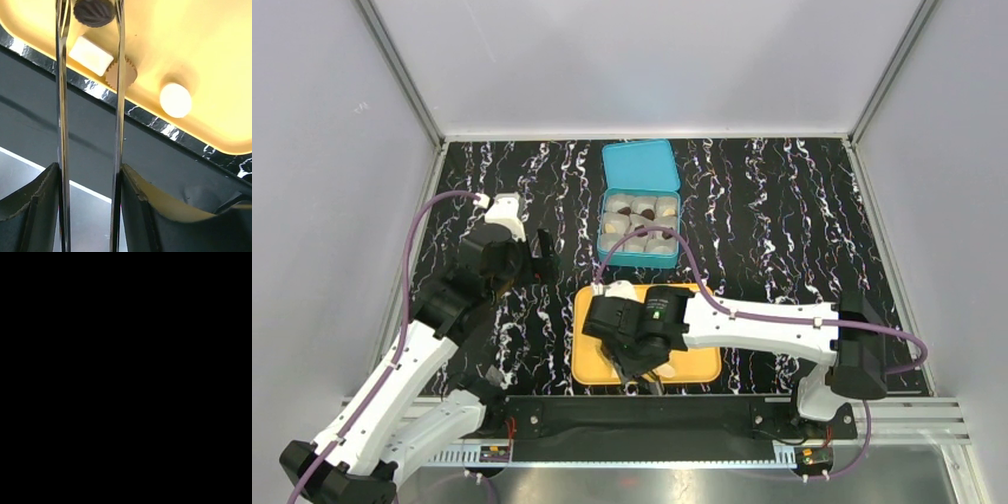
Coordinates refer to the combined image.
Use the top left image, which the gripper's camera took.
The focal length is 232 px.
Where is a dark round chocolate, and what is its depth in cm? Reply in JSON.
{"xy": [94, 10], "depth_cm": 18.9}
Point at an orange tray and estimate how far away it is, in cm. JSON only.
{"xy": [208, 47], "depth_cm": 20.7}
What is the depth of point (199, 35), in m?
0.202
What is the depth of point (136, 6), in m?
0.195
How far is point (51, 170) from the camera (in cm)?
12.7
